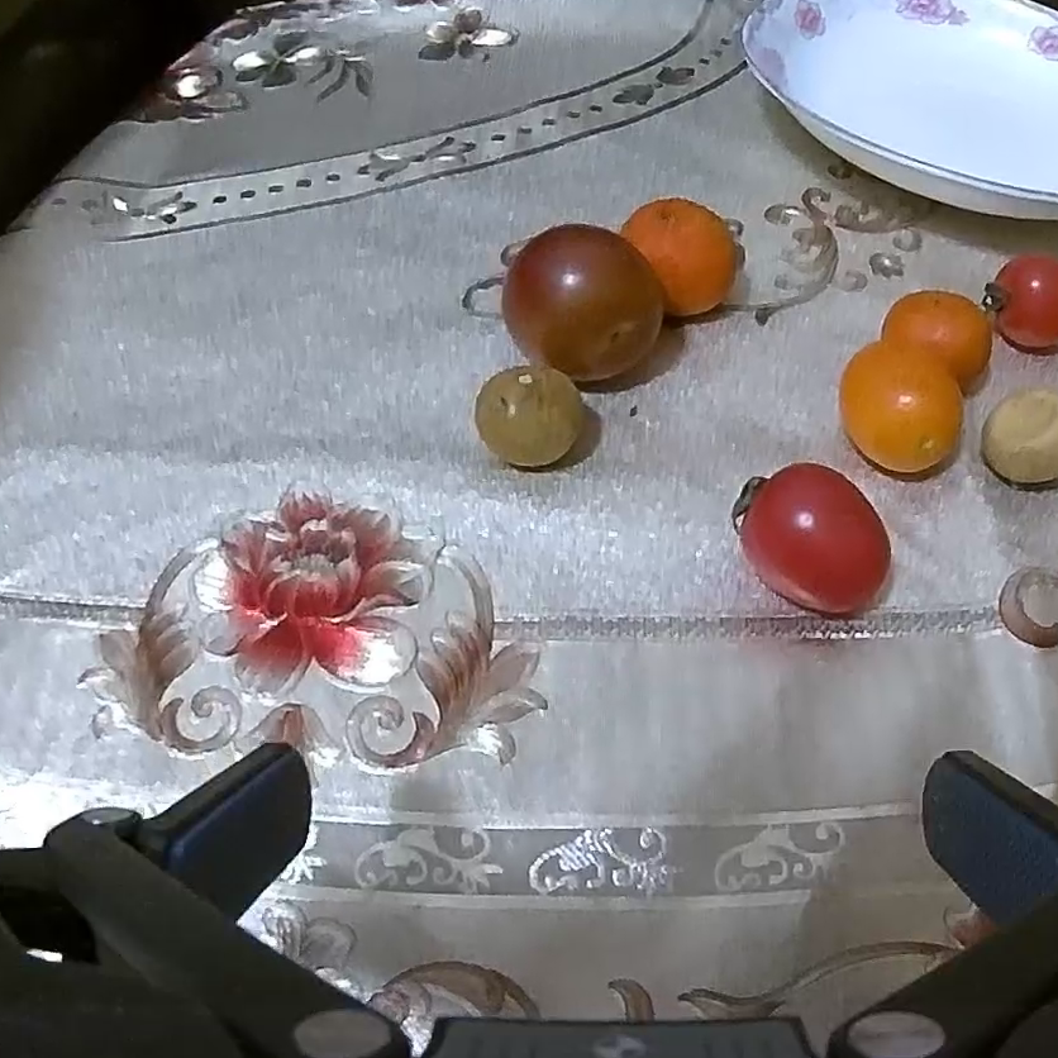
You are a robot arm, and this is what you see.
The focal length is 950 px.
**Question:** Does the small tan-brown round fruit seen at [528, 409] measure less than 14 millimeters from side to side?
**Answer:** No.

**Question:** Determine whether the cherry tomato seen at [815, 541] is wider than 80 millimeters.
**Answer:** No.

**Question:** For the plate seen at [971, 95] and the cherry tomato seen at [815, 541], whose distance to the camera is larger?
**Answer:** I think the plate.

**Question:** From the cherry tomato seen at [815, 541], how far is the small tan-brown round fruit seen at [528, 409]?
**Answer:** About 72 millimeters, straight-line.

